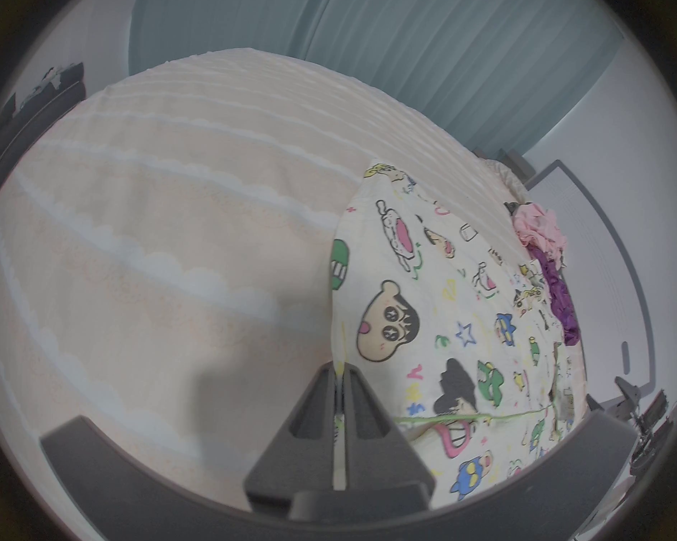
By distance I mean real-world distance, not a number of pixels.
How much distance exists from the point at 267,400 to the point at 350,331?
0.182 feet

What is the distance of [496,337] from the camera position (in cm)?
15.1

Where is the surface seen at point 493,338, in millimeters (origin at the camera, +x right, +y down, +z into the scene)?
(158, 70, 149)

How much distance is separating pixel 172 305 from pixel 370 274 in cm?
11.5

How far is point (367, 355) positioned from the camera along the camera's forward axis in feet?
0.316

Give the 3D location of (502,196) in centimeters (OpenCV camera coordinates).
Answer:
(65.1, -29.5, 56.0)

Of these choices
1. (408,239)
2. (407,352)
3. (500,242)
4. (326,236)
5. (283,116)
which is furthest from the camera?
(500,242)

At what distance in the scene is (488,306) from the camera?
0.166 m

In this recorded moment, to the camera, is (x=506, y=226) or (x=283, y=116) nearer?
(x=283, y=116)

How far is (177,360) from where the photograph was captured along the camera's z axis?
65 millimetres

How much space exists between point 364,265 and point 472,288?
0.432 feet

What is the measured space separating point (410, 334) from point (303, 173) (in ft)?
0.503

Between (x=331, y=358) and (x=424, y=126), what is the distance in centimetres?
76.8

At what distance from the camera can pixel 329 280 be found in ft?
0.373

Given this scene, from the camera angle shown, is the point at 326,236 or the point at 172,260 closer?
the point at 172,260

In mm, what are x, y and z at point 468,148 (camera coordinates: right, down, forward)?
(980, -920, 1067)

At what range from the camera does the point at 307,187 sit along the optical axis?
0.146 m

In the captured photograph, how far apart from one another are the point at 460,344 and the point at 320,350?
11.8 cm

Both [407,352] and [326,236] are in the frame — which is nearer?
[407,352]

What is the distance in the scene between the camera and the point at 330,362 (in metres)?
0.090

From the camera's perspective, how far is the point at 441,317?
0.438ft

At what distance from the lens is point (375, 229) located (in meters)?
0.137

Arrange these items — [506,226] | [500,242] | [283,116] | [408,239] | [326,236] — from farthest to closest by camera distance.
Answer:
[506,226], [500,242], [283,116], [408,239], [326,236]
